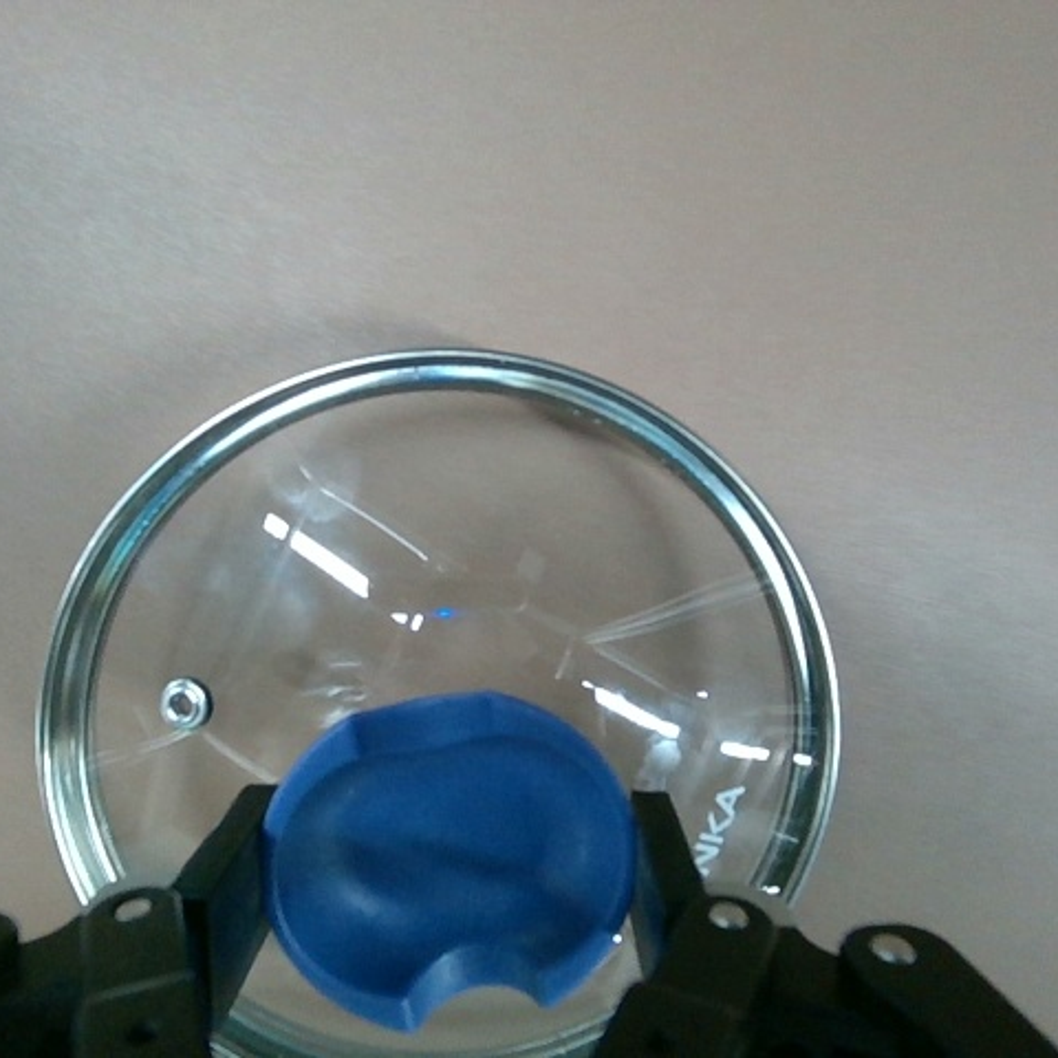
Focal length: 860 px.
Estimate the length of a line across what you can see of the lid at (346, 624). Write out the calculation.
Actual span ≈ 16.4 cm
Edge pixels: (56, 624), (821, 624)
Apparent span = 821 - 56 = 765 px
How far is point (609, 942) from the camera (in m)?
0.14
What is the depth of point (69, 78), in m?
0.21
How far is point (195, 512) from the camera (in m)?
0.21
